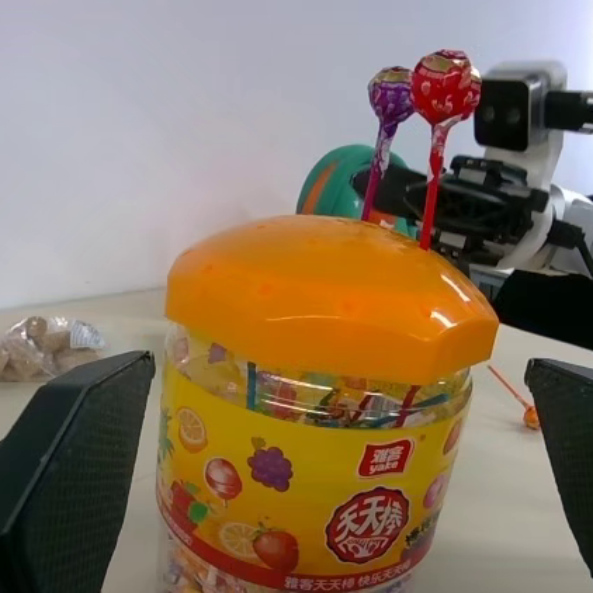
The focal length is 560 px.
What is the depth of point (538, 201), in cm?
30.6
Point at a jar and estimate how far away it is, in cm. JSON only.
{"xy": [325, 340], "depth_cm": 17.6}
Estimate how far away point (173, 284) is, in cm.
19.9
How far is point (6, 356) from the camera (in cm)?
46.0
